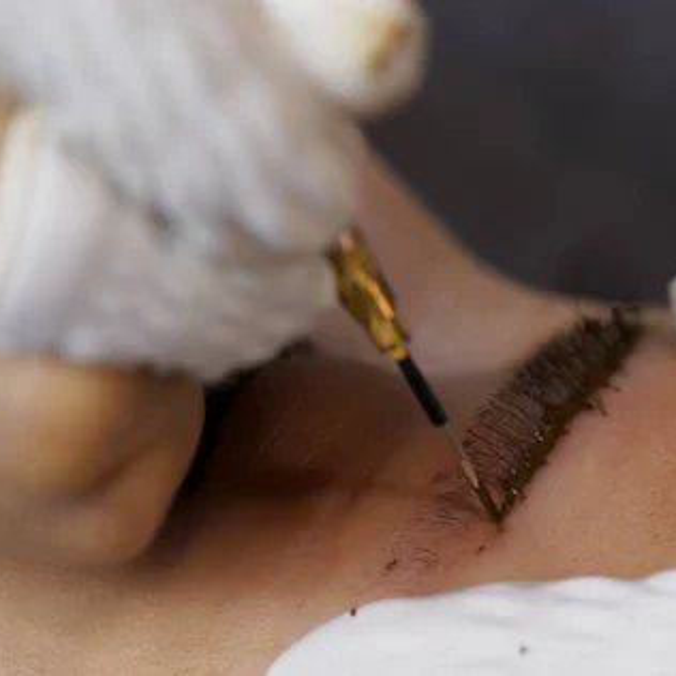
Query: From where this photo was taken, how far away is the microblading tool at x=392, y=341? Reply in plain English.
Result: It's about 24.3 centimetres away.
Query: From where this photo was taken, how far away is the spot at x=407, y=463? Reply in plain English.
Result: It's about 28.7 centimetres away.
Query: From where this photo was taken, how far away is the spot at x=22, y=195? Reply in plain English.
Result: It's about 21.3 centimetres away.
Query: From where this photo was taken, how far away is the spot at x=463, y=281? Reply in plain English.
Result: It's about 35.5 centimetres away.
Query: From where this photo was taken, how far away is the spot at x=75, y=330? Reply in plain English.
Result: It's about 21.9 centimetres away.
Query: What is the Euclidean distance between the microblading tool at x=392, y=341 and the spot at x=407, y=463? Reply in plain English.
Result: Around 4.8 centimetres, point to point.
